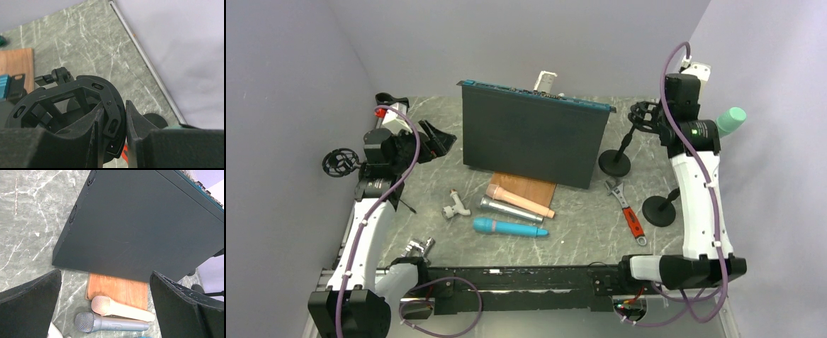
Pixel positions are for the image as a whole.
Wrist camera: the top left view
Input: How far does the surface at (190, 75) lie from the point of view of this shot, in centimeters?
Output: About 38.6 cm from the camera.
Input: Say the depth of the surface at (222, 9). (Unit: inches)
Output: It's about 9.1 in away.
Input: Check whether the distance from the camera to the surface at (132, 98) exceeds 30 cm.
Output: yes
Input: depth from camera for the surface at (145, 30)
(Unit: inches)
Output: Somewhere near 19.6 in.
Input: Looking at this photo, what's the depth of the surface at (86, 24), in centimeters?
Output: That's 56.1 cm.
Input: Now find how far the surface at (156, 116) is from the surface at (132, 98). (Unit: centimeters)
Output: It's about 9.6 cm.
